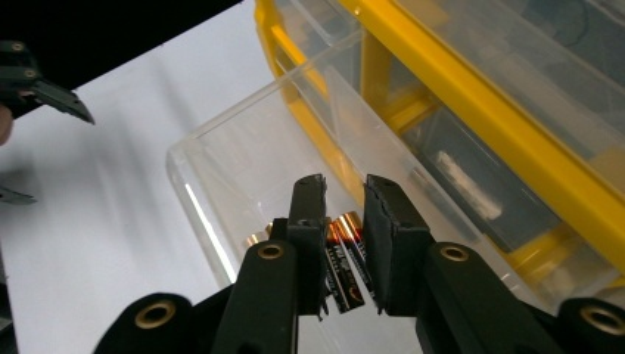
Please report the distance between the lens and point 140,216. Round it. Around 34 cm.
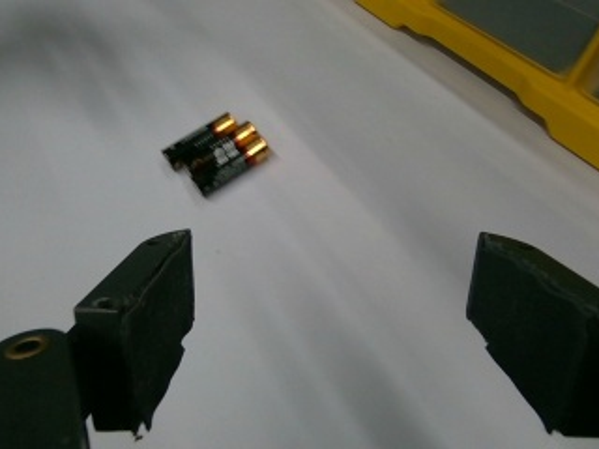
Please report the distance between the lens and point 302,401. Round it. Around 18 cm.
